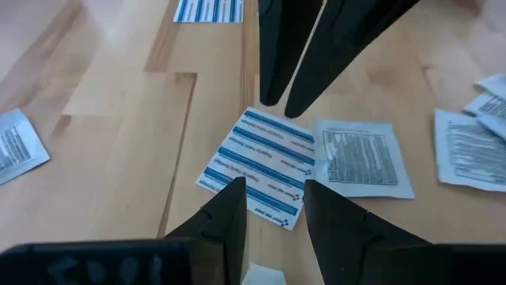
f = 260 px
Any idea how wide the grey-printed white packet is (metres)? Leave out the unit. 0.055
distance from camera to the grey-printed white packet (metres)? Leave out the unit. 0.155
